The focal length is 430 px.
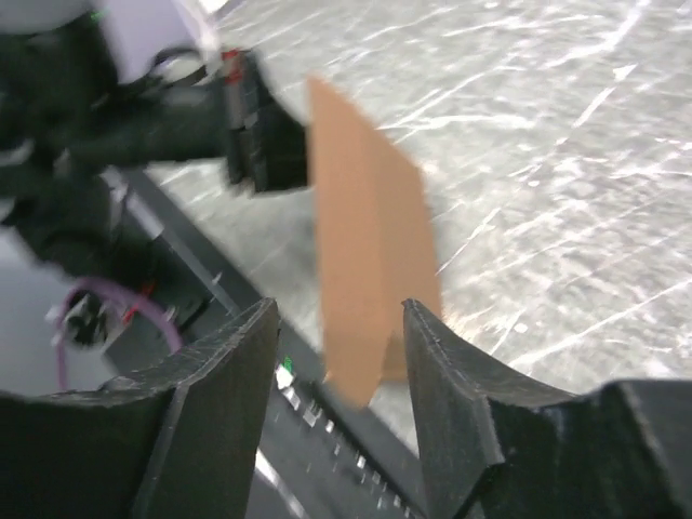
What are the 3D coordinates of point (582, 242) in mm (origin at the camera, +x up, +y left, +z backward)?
(13, -200, -372)

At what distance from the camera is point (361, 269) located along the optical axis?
0.816 ft

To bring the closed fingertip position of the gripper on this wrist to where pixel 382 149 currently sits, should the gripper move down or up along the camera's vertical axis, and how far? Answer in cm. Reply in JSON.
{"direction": "up", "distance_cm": 9.9}

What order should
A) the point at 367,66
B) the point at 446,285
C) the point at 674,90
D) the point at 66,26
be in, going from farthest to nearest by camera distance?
the point at 367,66
the point at 674,90
the point at 446,285
the point at 66,26

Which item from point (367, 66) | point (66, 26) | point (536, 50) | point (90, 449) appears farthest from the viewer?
point (367, 66)

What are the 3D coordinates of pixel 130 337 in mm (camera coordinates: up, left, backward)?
(-83, 229, -433)

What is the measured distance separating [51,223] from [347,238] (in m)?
0.244

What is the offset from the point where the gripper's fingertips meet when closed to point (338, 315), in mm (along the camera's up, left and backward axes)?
(-13, 3, -81)

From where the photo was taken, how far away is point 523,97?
44.7cm

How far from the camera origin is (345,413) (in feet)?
1.183

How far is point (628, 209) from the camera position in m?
0.374

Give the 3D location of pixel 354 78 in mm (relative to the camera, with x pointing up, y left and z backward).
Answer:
(216, 0, -513)

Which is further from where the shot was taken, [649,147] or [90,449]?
[649,147]

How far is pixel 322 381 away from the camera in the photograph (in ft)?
1.236

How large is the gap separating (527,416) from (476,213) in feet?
1.248

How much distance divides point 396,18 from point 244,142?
358 millimetres

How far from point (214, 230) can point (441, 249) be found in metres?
0.248

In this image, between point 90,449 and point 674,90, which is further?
point 674,90

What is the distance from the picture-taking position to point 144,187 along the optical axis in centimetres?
52.1

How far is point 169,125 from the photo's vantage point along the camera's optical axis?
287 millimetres

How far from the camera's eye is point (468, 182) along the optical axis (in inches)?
16.58

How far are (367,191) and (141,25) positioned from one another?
0.512 metres

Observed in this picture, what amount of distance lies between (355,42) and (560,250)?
0.362 metres

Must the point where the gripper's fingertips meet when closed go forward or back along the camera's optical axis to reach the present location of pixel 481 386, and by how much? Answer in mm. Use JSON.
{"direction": "back", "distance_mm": 75}

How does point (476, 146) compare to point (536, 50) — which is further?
point (536, 50)

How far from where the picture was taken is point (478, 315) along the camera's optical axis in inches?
14.46

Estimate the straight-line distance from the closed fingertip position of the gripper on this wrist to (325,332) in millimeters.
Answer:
78
